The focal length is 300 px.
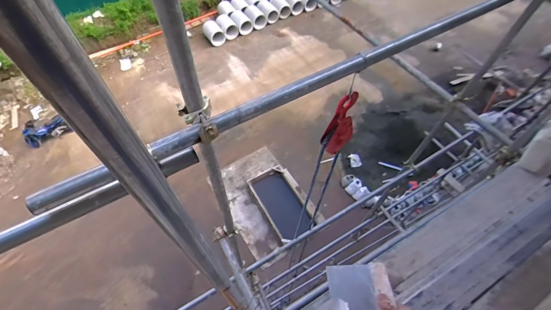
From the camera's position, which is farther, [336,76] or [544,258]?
[544,258]

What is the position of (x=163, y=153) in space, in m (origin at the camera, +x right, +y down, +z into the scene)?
(-0.270, -0.003, 0.716)

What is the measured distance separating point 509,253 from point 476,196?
1.114 ft

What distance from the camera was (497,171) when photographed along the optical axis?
6.522ft

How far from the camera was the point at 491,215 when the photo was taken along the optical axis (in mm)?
1651

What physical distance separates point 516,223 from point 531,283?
0.965ft

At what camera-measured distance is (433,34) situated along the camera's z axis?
1.080 metres

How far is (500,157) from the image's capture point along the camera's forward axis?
1.966 metres

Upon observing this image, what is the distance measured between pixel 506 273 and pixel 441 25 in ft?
4.166

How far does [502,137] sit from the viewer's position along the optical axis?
2.062m

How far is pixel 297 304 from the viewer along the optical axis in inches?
55.77

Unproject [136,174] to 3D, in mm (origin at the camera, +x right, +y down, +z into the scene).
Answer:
(-164, 23, 353)

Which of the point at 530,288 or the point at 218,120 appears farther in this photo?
the point at 530,288

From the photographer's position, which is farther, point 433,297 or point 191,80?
point 433,297

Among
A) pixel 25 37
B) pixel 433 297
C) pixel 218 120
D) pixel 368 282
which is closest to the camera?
pixel 25 37

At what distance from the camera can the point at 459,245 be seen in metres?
1.518

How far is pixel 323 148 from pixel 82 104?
3.566 ft

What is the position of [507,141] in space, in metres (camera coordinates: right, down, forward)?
(1.588, -0.092, 2.041)

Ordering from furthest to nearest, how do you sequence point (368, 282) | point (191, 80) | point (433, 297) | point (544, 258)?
1. point (544, 258)
2. point (433, 297)
3. point (191, 80)
4. point (368, 282)

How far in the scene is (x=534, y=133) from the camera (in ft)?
5.992

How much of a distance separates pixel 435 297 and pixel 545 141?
44.75 inches

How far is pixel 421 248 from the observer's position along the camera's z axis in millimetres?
1518

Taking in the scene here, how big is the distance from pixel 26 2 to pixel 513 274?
6.525ft
